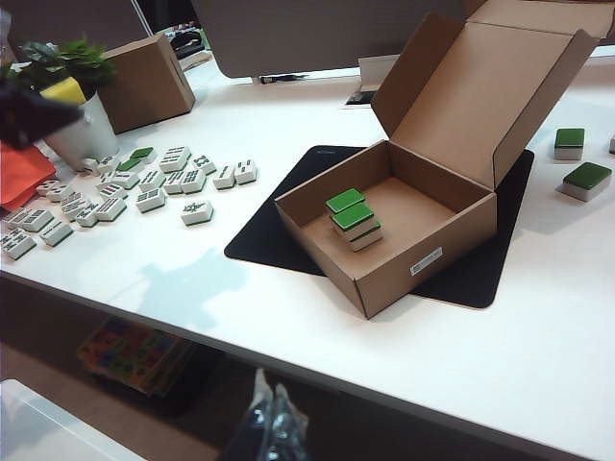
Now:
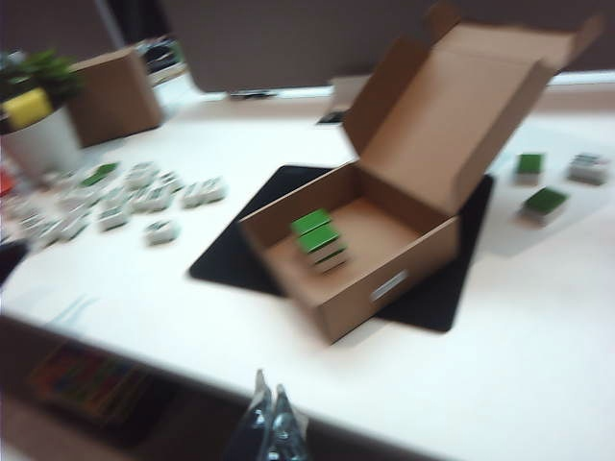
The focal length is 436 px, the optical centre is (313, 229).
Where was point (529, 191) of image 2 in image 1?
[569, 167]
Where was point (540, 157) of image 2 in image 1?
[580, 131]
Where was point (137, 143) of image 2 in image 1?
[169, 128]
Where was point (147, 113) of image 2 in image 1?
[179, 98]
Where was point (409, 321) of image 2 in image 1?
[446, 297]
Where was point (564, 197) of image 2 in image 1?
[605, 173]
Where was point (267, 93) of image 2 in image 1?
[295, 74]
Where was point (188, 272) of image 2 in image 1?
[226, 250]
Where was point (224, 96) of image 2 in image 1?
[252, 80]
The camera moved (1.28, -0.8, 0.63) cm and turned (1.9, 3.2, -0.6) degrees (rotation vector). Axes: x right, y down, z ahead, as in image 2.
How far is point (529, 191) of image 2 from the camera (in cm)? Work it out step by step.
Match in image 1: (569, 167)
Lens distortion: small
Corrected for the turn = (569, 167) rotated by (-1.9, -3.2, 0.6) degrees = (537, 186)
Shift in x = 537 - 529 = 8 px, too small to triangulate
Depth by eye ≈ 58.0 cm
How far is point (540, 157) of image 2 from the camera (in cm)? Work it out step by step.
Match in image 1: (580, 131)
Lens distortion: small
Corrected for the turn = (580, 131) rotated by (-1.9, -3.2, 0.6) degrees = (547, 151)
Shift in x = 547 - 540 = 7 px, too small to triangulate
Depth by eye ≈ 59.5 cm
